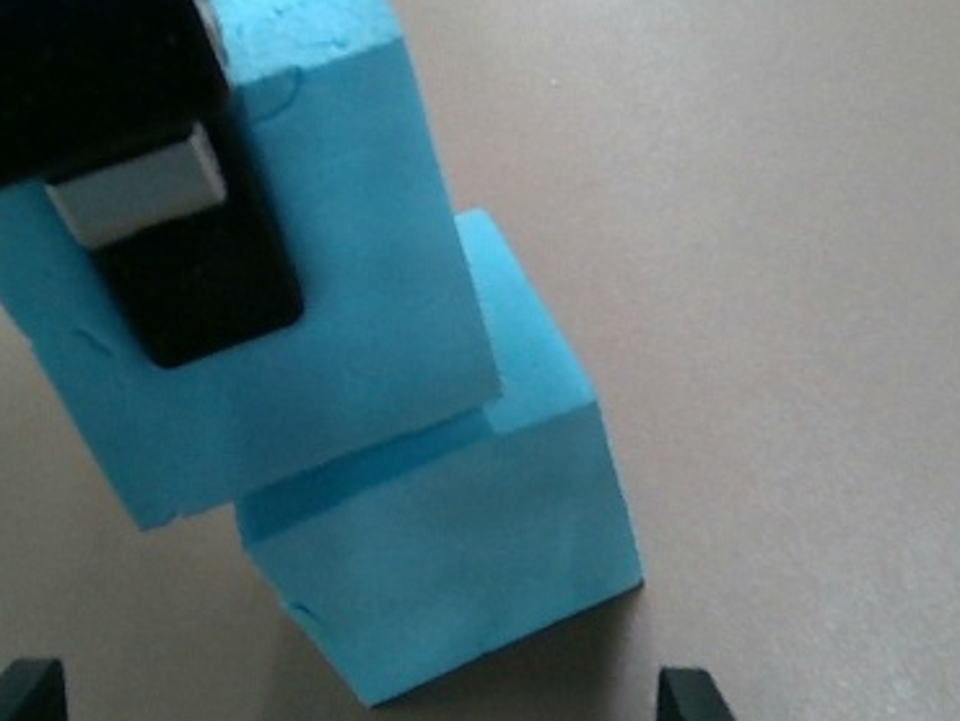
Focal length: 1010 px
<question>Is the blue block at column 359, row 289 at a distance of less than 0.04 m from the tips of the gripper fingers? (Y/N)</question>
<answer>N</answer>
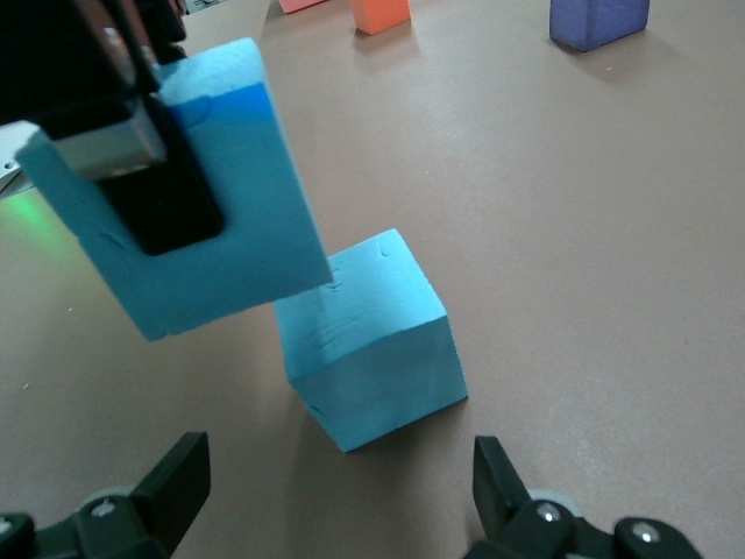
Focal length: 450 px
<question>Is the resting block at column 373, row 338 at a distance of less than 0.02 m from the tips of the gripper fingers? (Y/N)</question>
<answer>N</answer>
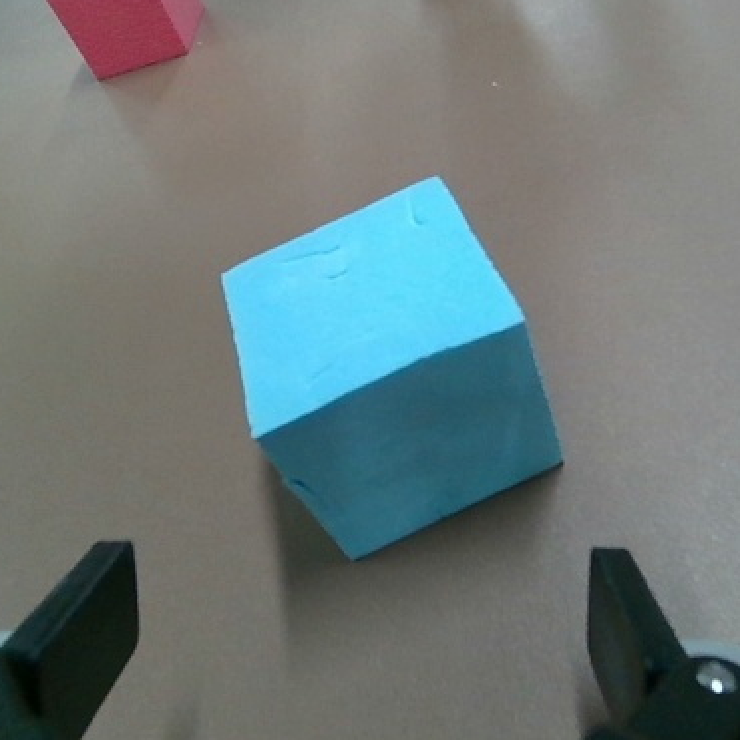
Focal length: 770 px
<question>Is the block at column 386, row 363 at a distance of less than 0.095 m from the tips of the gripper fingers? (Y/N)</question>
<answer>Y</answer>
